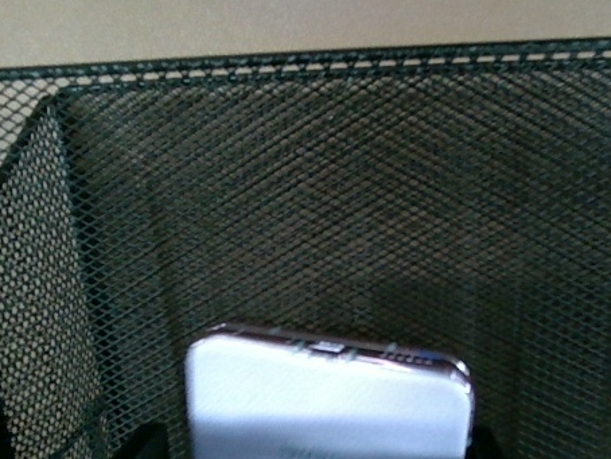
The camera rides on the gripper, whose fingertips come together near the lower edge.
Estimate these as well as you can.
### In the approach direction, what's the distance between the fingertips and the basket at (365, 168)?
1.8 in

### Horizontal and vertical move so the jaws point at the basket?
right 0.6 in; up 3.4 in

### Quick sanity check: is the phone closer than 0.9 in to the end effector tips? Answer yes or no.
no

